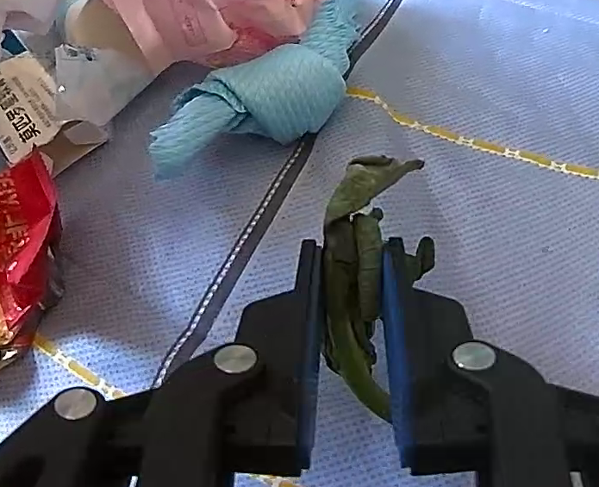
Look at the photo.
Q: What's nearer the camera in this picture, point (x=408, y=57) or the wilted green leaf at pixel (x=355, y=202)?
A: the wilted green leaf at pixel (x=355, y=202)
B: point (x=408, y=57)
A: A
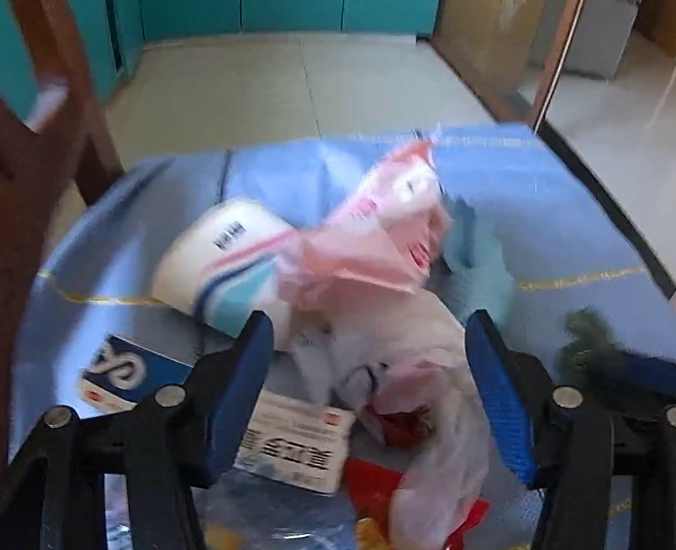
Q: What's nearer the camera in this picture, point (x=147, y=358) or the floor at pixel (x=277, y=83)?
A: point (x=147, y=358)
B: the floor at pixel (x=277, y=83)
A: A
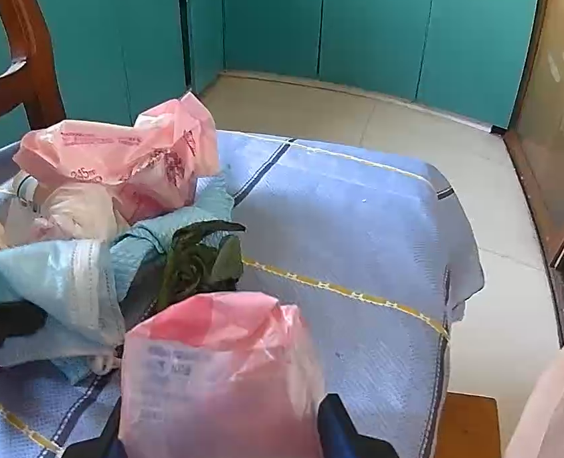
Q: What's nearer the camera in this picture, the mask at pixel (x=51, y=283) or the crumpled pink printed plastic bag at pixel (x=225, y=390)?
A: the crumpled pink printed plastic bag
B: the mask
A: A
